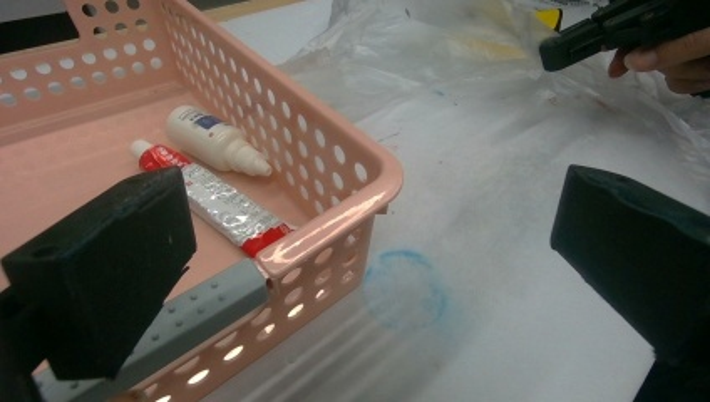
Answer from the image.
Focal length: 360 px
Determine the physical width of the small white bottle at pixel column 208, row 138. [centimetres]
2.7 cm, roughly.
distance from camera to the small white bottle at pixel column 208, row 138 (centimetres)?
That's 23.3 cm.
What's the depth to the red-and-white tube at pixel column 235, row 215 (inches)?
It's 8.3 in away.
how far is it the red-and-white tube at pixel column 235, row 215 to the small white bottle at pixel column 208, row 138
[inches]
Best guess: 2.3 in.
